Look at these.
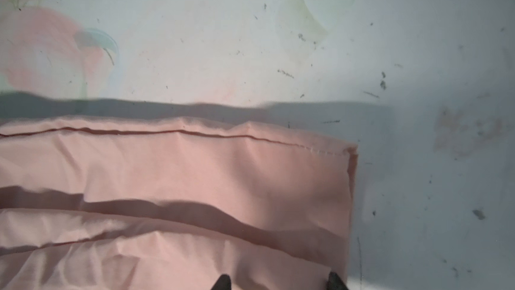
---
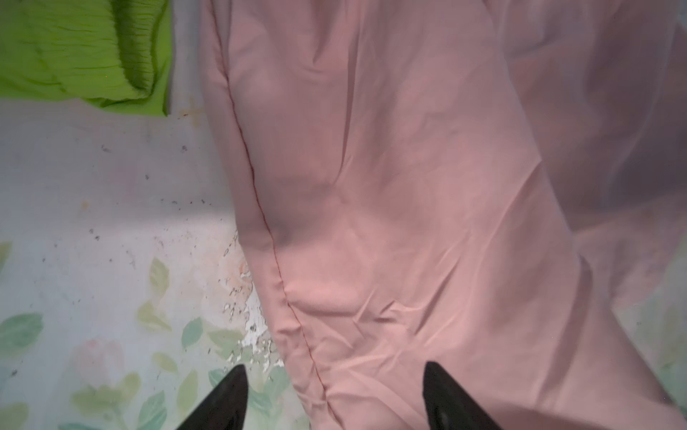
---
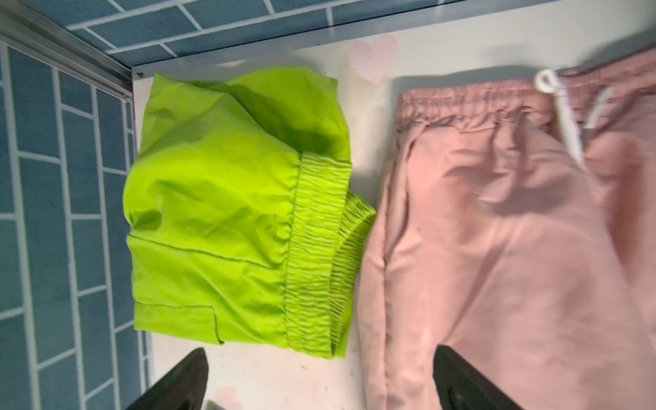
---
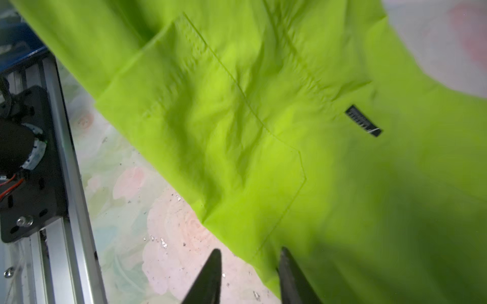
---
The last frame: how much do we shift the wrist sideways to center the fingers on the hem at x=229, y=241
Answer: left: 1.5 cm
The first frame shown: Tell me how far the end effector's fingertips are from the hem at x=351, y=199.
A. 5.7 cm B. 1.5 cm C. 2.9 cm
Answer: A
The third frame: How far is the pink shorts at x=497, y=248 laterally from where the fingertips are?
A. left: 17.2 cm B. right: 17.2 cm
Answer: B
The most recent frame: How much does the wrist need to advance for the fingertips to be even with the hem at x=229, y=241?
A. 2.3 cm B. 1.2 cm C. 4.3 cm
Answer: C
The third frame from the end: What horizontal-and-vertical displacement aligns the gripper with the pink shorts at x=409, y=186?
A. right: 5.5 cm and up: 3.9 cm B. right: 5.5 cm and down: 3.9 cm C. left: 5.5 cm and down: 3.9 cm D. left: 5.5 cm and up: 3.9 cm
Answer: A
